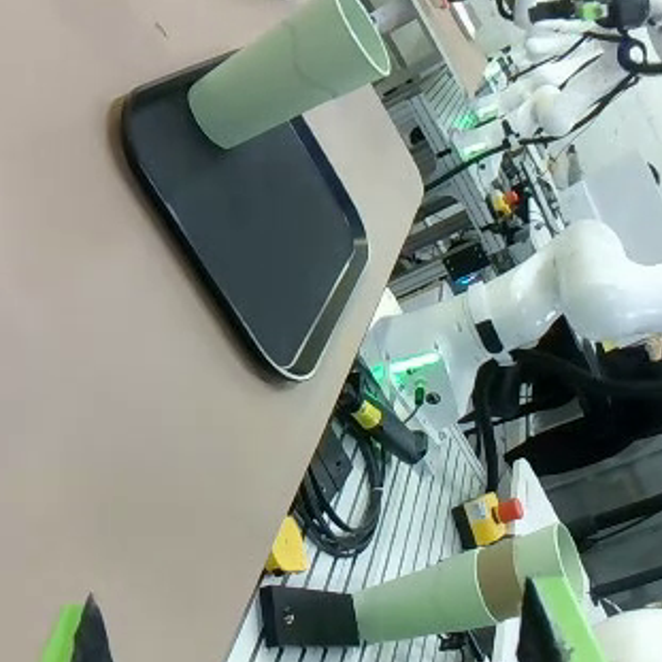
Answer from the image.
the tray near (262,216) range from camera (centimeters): 67.5
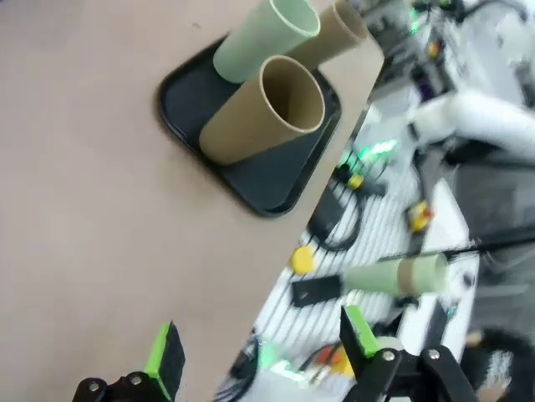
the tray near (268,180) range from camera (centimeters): 44.3
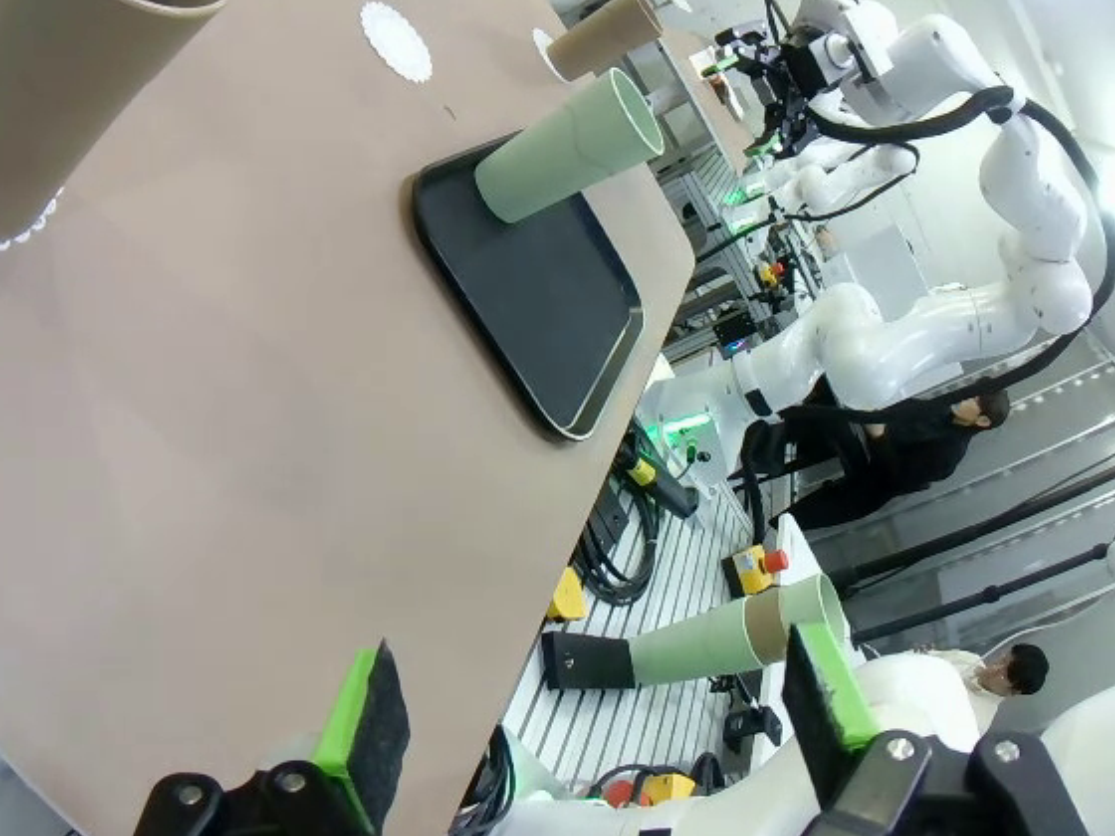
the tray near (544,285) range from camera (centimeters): 67.4
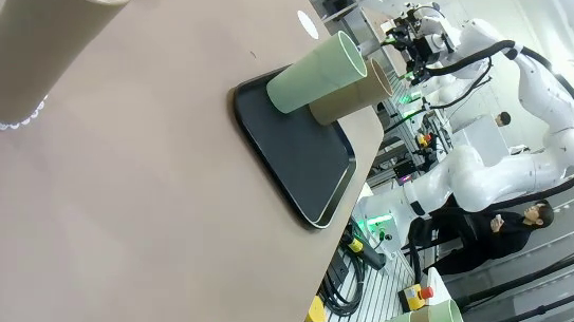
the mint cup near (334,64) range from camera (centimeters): 55.5
